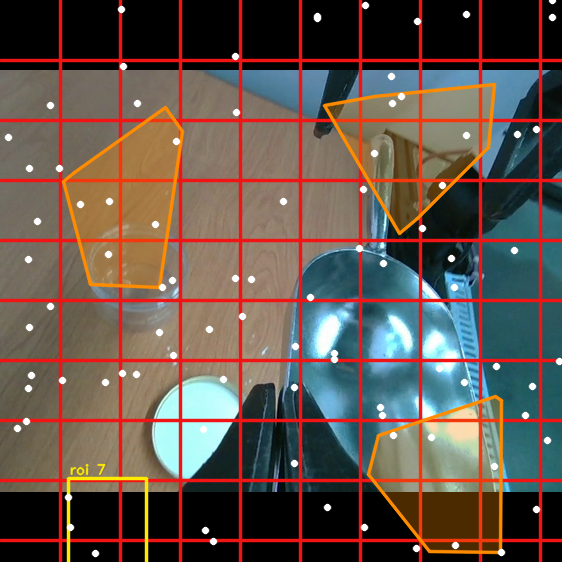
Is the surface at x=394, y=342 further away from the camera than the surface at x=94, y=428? nope
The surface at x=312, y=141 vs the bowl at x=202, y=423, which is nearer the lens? the bowl at x=202, y=423
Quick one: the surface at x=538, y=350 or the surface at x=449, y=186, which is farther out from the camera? the surface at x=538, y=350
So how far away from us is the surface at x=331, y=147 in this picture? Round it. 0.60 m
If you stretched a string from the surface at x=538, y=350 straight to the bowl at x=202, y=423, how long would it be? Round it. 0.49 m
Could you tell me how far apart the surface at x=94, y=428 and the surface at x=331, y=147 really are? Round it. 0.54 m
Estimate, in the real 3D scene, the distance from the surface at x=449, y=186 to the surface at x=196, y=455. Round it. 0.40 m
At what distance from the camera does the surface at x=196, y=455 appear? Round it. 0.28 m
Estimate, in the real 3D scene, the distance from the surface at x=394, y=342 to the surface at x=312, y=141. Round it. 0.53 m
